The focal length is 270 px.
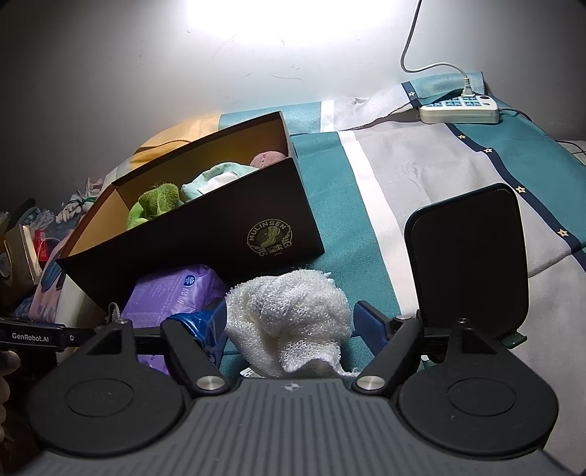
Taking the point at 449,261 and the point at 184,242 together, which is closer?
the point at 449,261

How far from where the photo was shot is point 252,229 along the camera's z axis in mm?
247

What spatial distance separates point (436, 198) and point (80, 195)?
960 mm

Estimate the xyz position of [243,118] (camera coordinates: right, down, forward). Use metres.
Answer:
(-0.112, -0.268, 0.564)

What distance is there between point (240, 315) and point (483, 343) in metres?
0.155

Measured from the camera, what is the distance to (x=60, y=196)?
2.472ft

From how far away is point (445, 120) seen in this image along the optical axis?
427 millimetres

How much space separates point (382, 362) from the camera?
0.215ft

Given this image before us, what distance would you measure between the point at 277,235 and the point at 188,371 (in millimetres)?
201

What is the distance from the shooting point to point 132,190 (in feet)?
1.362

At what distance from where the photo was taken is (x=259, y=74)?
533mm

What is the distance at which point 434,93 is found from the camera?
1.501 ft

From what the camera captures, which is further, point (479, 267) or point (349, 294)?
point (349, 294)

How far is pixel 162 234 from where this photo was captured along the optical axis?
22.8 cm

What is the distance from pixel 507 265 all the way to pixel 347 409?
0.387 ft

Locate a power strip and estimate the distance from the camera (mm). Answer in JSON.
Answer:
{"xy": [460, 114], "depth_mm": 405}

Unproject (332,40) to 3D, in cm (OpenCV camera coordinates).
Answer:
(8.4, -42.7, 47.3)
